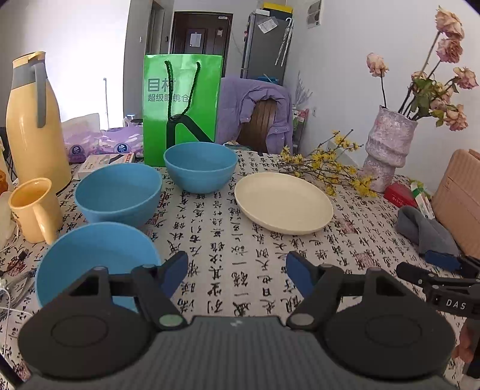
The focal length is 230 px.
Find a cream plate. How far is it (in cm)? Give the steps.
Pixel: (283, 202)
Edges: (234, 190), (332, 218)
Size in pixels = √((332 - 234)² + (218 - 190)²) = 102 px
Real size ≈ 18.5 cm
Depth = focal length · real size / size in pixels = 230 · 18.5 / 102 = 41.7 cm
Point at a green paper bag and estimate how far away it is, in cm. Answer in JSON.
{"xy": [183, 102], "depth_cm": 42.8}
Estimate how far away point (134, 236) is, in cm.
23.0
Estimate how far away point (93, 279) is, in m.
0.08
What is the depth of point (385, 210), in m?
0.47
